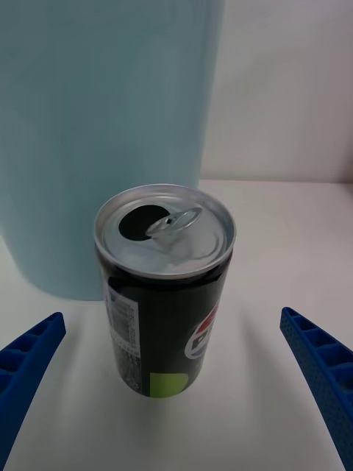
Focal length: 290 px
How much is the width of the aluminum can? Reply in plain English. The aluminum can: about 4.8 cm.
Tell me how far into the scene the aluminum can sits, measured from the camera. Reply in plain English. Roughly 9.4 cm.
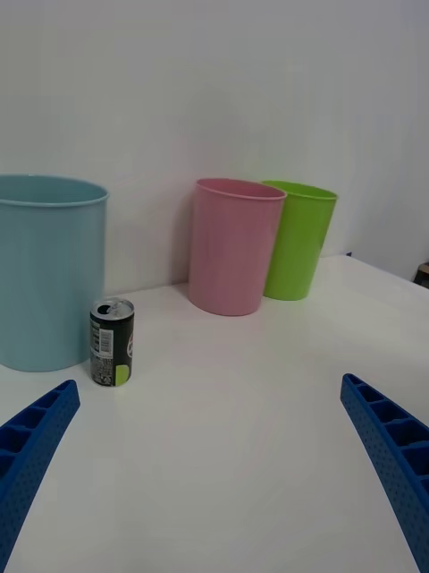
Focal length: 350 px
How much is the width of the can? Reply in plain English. The can: about 5.0 cm.
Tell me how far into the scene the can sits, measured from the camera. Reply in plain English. Roughly 41.5 cm.
